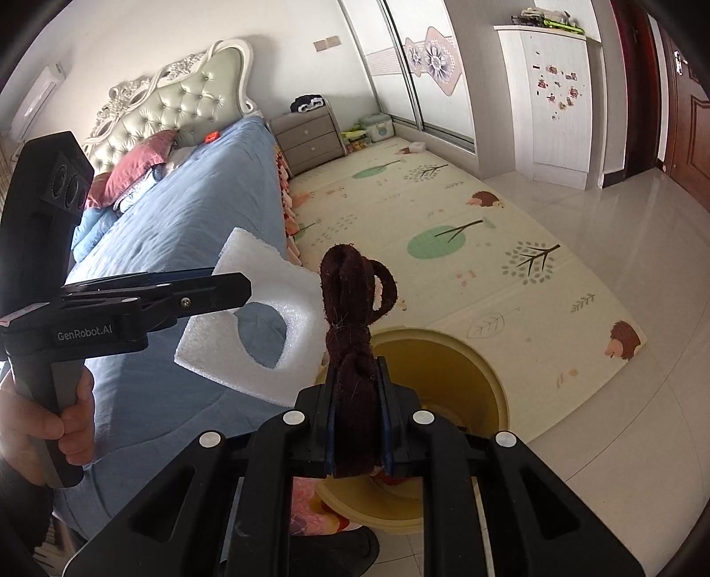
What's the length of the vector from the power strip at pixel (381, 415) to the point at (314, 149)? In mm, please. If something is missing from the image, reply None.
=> None
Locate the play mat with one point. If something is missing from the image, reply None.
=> (444, 231)
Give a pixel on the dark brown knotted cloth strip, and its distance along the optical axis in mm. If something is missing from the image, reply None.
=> (353, 320), 115 millimeters
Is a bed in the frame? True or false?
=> true
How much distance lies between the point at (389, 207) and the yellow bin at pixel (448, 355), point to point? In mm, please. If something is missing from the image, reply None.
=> About 866 millimeters apart.
